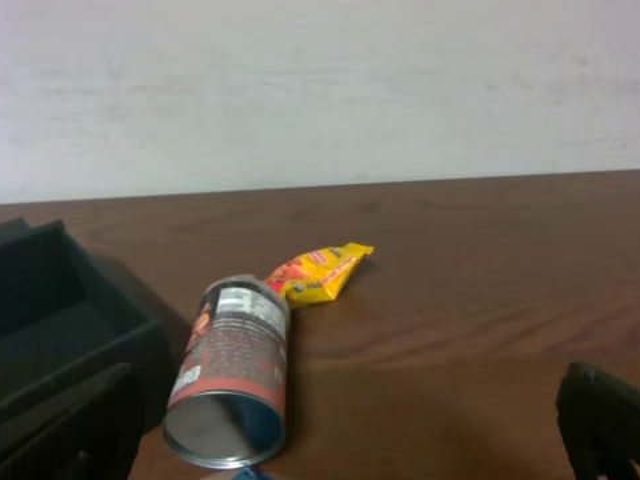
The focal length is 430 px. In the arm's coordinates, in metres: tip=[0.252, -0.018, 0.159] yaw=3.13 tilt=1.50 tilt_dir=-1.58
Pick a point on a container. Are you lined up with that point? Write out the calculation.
Container: pixel (223, 426)
Where the gripper would land if lowered vertically: below the picture
Error right in the picture ≈ -0.072 m
Error up in the picture ≈ 0.088 m
Picture right, in the arm's axes = (cos(yaw), sin(yaw)) = (cos(3.13), sin(3.13)) = (-1.000, 0.012)
Picture up, in the arm's axes = (-sin(yaw), cos(yaw)) = (-0.012, -1.000)
Move = error right * picture right + error up * picture up = -0.072 * (-1.000, 0.012) + 0.088 * (-0.012, -1.000) = (0.071, -0.089) m
New position = tip + move = (0.252, -0.018) + (0.071, -0.089) = (0.323, -0.107) m
Distance to move = sqrt(0.071^2 + (-0.089)^2) = 0.114 m
Lined up (within 0.02 m)? 0.114 >= 0.02, so no
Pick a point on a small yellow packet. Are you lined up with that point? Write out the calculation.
Small yellow packet: pixel (310, 279)
Where the gripper would land if lowered vertically: below the picture
Error right in the picture ≈ -0.039 m
Error up in the picture ≈ 0.246 m
Picture right, in the arm's axes = (cos(yaw), sin(yaw)) = (cos(3.13), sin(3.13)) = (-1.000, 0.012)
Picture up, in the arm's axes = (-sin(yaw), cos(yaw)) = (-0.012, -1.000)
Move = error right * picture right + error up * picture up = -0.039 * (-1.000, 0.012) + 0.246 * (-0.012, -1.000) = (0.036, -0.246) m
New position = tip + move = (0.252, -0.018) + (0.036, -0.246) = (0.288, -0.264) m
Distance to move = sqrt(0.036^2 + (-0.246)^2) = 0.249 m
Lined up (within 0.02 m)? 0.249 >= 0.02, so no
